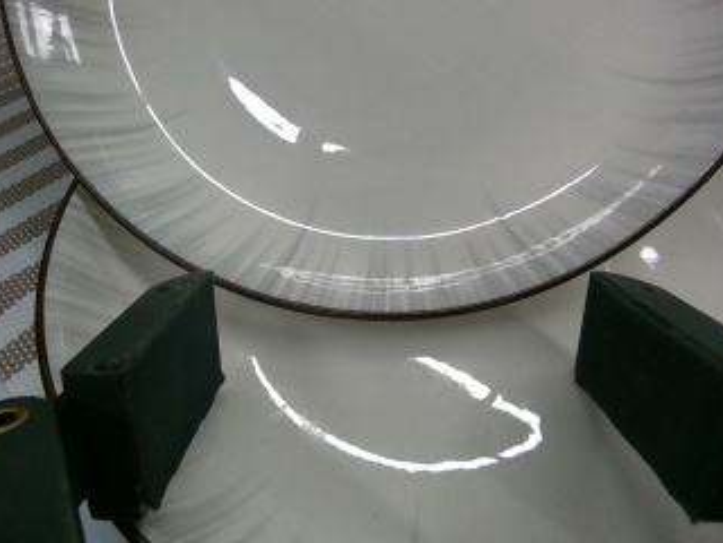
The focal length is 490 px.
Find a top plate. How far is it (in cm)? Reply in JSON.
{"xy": [389, 157], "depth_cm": 13.7}
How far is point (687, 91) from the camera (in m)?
0.125
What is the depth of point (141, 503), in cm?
6.4
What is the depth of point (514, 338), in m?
0.114
